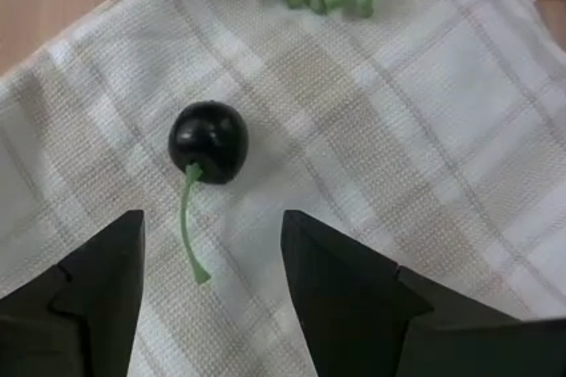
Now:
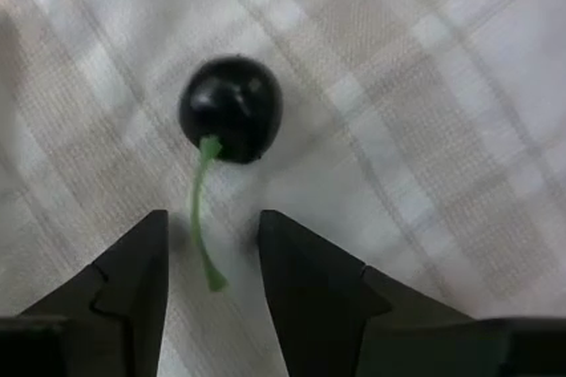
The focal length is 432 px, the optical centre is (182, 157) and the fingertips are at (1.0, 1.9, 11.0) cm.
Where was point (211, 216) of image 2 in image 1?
[196, 226]
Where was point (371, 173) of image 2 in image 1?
[324, 188]
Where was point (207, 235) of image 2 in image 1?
[194, 242]
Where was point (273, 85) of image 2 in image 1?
[239, 124]
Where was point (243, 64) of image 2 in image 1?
[216, 108]
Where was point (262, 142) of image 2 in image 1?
[233, 168]
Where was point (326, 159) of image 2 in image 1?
[287, 179]
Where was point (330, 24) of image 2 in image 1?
[285, 71]
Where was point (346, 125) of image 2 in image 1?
[301, 151]
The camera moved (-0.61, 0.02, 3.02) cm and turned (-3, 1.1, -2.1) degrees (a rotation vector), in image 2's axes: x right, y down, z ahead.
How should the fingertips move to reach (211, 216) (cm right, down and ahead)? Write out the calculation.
Match in image 1: (196, 226)
Lens distortion: small
With the camera's turn undone = (196, 226) rotated by (3, -1.1, 2.1) degrees = (186, 203)
Shift in x = 186 - 211 = -25 px
Pixels from centre = 186 - 182 = 4 px
Depth = (focal length * move right - pixels from centre * move ahead) / shift = (432 * (-0.61) - 4 * 3.02) / (-25) = (-263.52 - 12.08) / (-25) = -275.6 / (-25) = 11.0 cm
Right of the camera = (x - centre x) * depth / focal length = (211 - 182) * 11.0 / 432 = 0.7 cm
Down from the camera = (y - centre y) * depth / focal length = (216 - 157) * 11.0 / 432 = 1.5 cm
From the fingertips = (right, down, depth) - fingertips = (0.7, 1.5, 11.0) - (1.0, 1.9, 11.0) = (-0.3, -0.4, 0.0) cm
Would closing now pinch that exact spot? yes
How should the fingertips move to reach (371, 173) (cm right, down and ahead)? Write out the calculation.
Match in image 1: (324, 188)
Lens distortion: small
With the camera's turn undone = (324, 188) rotated by (3, -1.1, 2.1) degrees = (314, 170)
Shift in x = 314 - 371 = -57 px
Pixels from centre = 314 - 182 = 132 px
Depth = (focal length * move right - pixels from centre * move ahead) / shift = (432 * (-0.61) - 132 * 3.02) / (-57) = (-263.52 - 398.64) / (-57) = -662.16 / (-57) = 11.6 cm
Right of the camera = (x - centre x) * depth / focal length = (371 - 182) * 11.6 / 432 = 5.1 cm
Down from the camera = (y - centre y) * depth / focal length = (173 - 157) * 11.6 / 432 = 0.4 cm
From the fingertips = (right, down, depth) - fingertips = (5.1, 0.4, 11.6) - (1.0, 1.9, 11.0) = (4.1, -1.5, 0.6) cm
Would closing now pinch that exact spot? maybe
